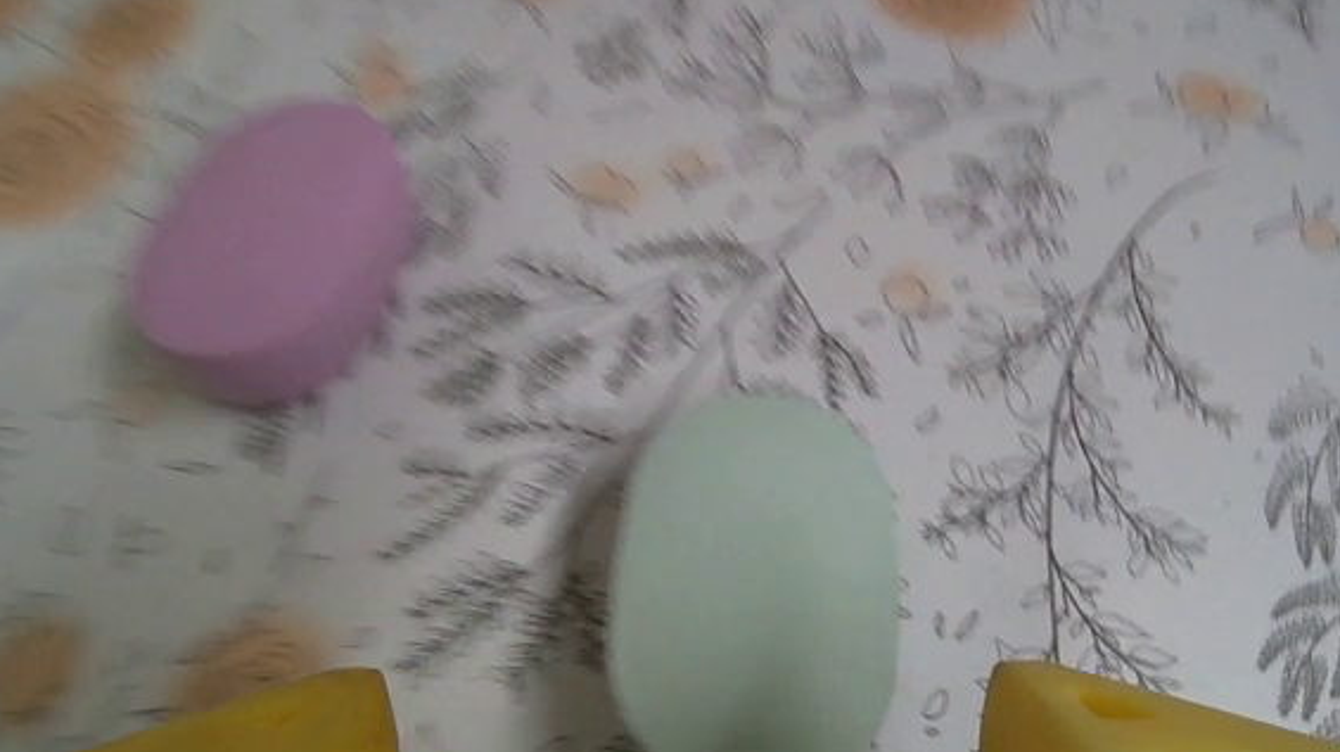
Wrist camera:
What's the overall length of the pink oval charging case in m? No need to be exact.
0.06
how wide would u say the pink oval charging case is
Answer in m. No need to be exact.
0.04
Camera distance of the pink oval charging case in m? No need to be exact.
0.16
